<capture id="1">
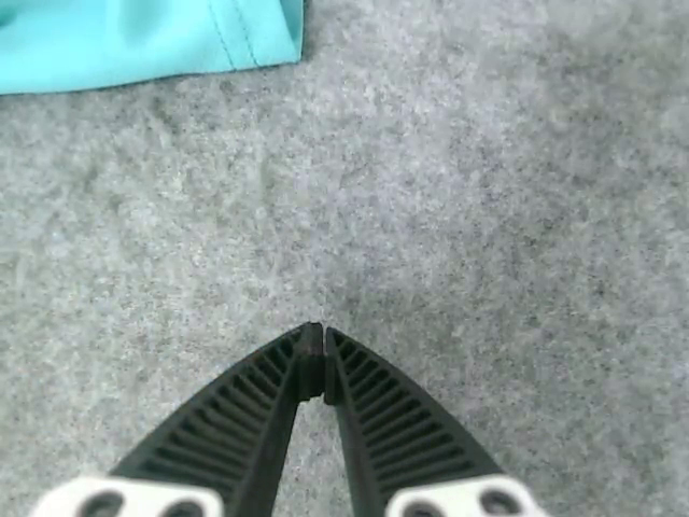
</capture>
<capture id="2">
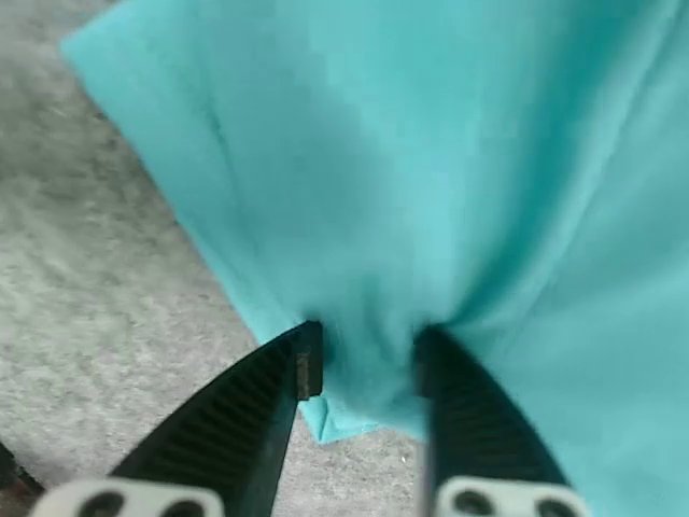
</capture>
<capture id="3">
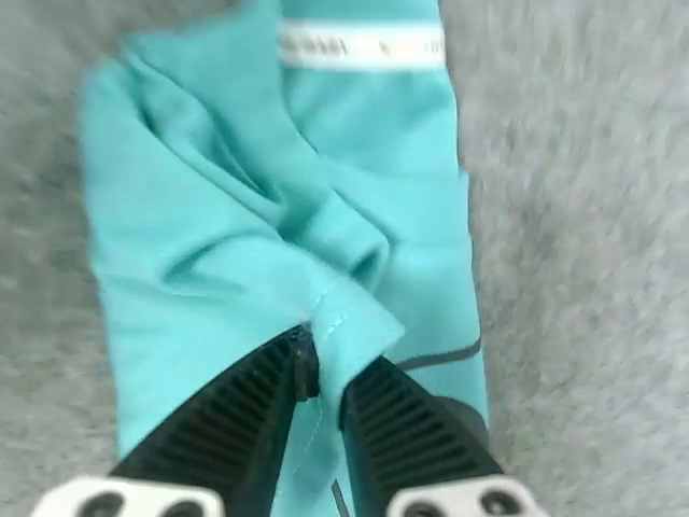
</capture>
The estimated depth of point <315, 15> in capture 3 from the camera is thirteen centimetres.
